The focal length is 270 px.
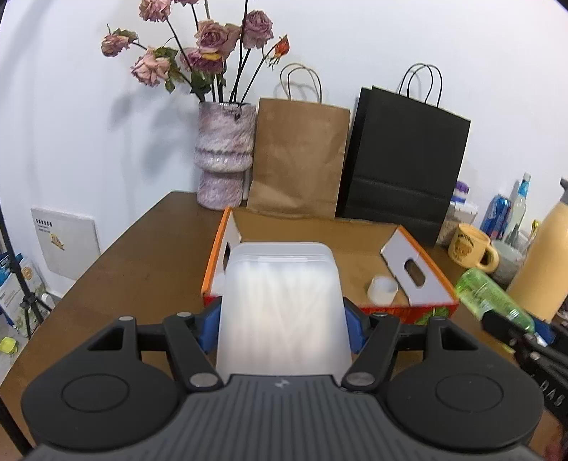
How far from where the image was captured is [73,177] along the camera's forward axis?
27.35 inches

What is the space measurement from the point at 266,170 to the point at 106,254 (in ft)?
1.28

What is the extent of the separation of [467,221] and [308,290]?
2.111ft

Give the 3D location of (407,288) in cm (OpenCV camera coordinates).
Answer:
(20.9, 9.8, 40.9)

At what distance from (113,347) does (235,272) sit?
6.7cm

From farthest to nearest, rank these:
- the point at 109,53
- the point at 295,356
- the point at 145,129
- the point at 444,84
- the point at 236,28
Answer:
the point at 145,129
the point at 444,84
the point at 109,53
the point at 236,28
the point at 295,356

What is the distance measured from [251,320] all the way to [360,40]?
0.66 m

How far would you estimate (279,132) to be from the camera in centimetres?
57.1

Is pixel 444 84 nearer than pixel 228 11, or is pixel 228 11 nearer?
pixel 228 11

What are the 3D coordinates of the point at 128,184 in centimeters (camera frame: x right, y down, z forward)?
(-47.0, -14.2, 70.2)

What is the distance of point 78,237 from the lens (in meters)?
0.79

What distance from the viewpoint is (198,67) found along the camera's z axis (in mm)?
389

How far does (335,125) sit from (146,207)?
0.58 metres

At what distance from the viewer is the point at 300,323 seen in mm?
111

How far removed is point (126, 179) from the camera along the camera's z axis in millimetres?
697

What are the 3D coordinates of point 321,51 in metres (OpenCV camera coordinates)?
(0.088, -0.421, 0.520)

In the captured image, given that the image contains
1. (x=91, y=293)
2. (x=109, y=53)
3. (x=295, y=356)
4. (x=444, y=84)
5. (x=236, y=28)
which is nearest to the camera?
(x=295, y=356)

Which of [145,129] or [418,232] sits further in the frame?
[145,129]

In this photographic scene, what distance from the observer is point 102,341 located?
0.231 feet

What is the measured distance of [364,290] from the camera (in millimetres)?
412

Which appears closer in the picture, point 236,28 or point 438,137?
point 236,28

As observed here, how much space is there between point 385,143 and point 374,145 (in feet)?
0.08

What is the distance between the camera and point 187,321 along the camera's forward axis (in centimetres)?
9.5
